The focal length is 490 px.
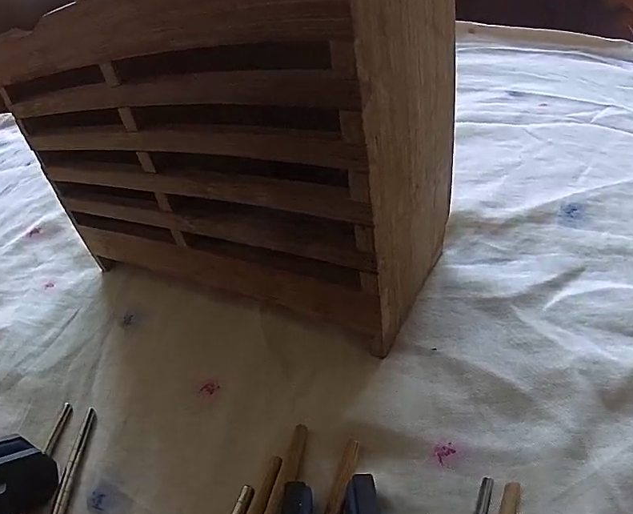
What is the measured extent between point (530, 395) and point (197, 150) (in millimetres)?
116

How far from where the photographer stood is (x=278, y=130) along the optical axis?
11.3cm

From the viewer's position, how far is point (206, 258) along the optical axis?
0.164 meters

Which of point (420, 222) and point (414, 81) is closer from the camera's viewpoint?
point (414, 81)

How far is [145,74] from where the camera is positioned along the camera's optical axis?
0.119 m

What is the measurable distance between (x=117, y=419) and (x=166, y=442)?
22 mm

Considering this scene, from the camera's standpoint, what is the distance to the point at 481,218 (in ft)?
0.628

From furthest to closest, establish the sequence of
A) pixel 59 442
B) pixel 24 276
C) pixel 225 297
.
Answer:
1. pixel 24 276
2. pixel 225 297
3. pixel 59 442

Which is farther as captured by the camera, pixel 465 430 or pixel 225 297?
pixel 225 297

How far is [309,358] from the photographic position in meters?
0.153

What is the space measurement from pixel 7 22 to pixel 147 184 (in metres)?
0.089

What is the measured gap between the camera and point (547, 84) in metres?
0.292

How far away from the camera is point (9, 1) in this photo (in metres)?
0.138

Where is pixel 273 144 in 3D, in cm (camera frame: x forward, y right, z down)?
(11.6, -1.0, -2.7)

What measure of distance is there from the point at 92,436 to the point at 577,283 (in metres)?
0.175

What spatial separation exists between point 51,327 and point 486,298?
0.565 ft

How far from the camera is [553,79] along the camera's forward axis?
0.979 ft

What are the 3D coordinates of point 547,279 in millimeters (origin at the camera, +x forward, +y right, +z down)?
(163, 82, 5)

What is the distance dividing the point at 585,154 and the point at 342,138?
0.583ft

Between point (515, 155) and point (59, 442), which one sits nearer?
point (59, 442)

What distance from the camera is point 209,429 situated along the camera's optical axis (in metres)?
0.138

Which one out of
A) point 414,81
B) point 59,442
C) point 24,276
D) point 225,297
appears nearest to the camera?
point 414,81

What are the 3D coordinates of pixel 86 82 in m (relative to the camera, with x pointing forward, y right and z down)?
(0.130, -0.067, -0.056)
